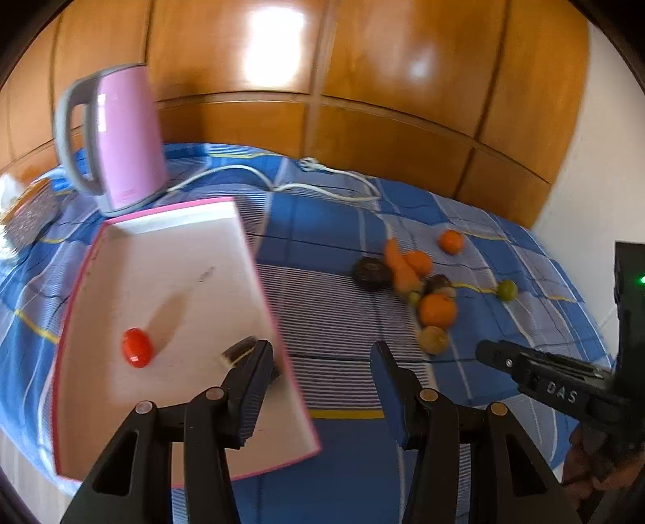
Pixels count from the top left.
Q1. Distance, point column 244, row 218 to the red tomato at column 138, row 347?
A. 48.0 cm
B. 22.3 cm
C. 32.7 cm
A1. B. 22.3 cm

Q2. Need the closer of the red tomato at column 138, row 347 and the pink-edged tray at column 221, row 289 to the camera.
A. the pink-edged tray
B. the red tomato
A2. B. the red tomato

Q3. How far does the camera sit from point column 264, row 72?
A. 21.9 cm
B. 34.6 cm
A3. B. 34.6 cm

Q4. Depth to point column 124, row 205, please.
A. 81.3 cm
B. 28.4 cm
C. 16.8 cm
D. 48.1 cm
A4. B. 28.4 cm

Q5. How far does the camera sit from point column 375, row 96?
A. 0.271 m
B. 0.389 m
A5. B. 0.389 m

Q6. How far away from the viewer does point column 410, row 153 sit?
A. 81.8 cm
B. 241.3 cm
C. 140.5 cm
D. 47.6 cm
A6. D. 47.6 cm

